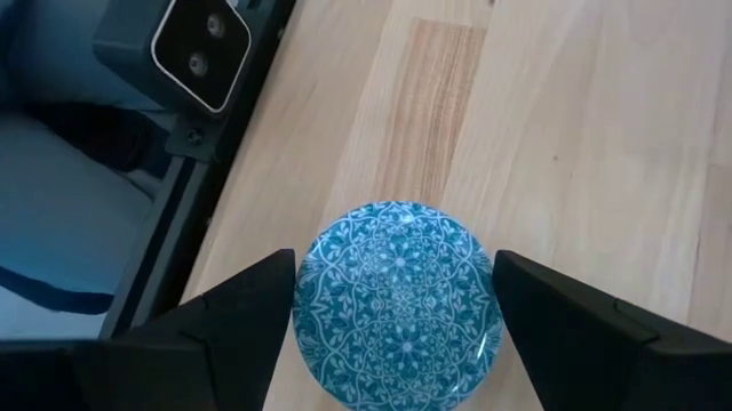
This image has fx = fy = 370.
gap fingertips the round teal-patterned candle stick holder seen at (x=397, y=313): 1.5 centimeters.
